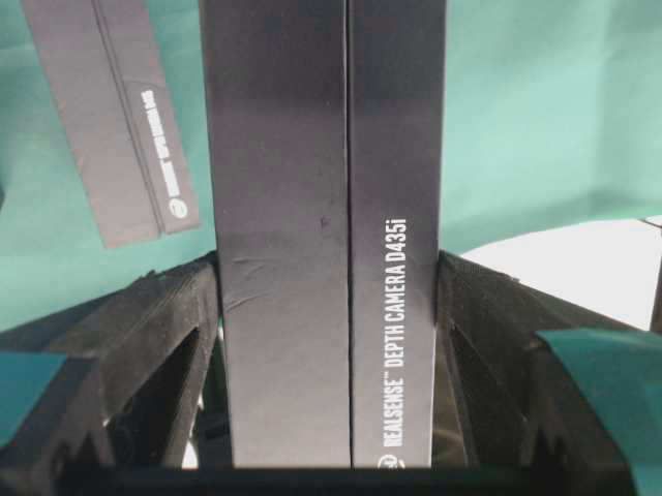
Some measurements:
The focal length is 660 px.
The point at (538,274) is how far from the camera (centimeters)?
60.2 centimeters.
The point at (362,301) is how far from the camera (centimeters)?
15.9 centimeters.
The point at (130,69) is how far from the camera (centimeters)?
32.2 centimeters.
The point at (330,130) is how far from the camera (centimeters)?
14.7 centimeters.
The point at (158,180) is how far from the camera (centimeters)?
35.3 centimeters.
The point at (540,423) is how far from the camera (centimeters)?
9.6 centimeters.
